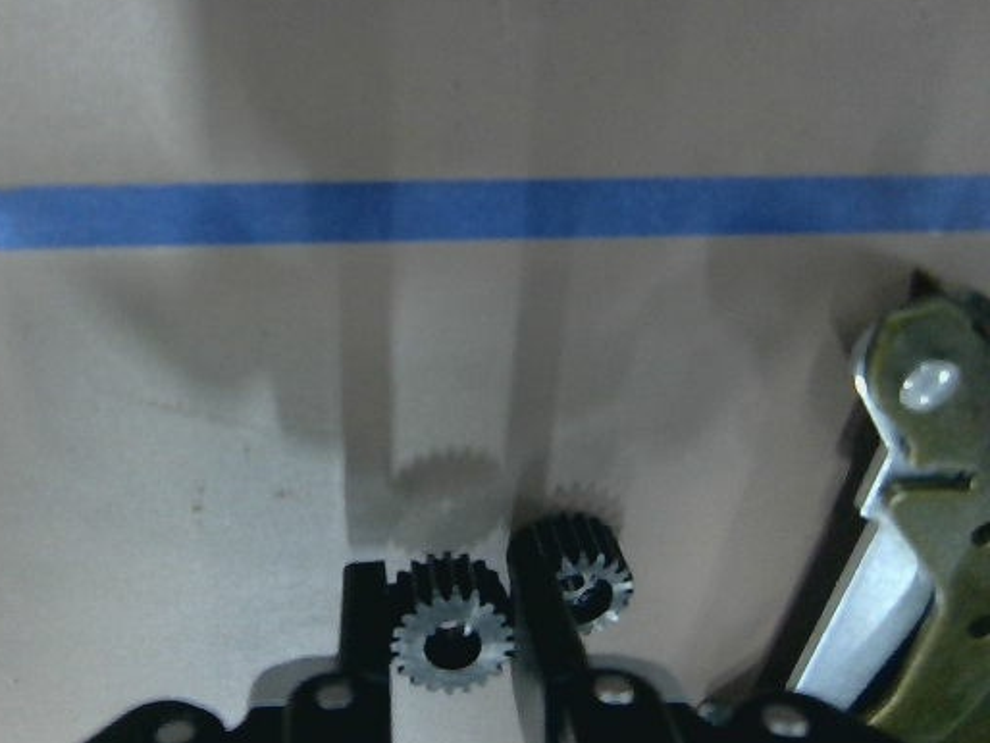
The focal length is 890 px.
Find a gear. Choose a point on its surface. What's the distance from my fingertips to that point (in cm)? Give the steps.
Where the fingertips would meet: pixel (448, 618), depth ~ 16.0 cm
Gear: pixel (453, 640), depth ~ 15.7 cm
Ahead = object depth - fingertip depth = 15.7 - 16.0 = -0.3 cm
Right of the fingertips ~ 0.1 cm
Down from the fingertips ~ 0.3 cm
Total distance = sqrt(ahead**2 + right**2 + down**2) = sqrt((-0.3)**2 + 0.1**2 + 0.3**2) = 0.4 cm
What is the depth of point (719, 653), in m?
0.191
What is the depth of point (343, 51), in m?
0.121
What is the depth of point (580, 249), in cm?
13.9
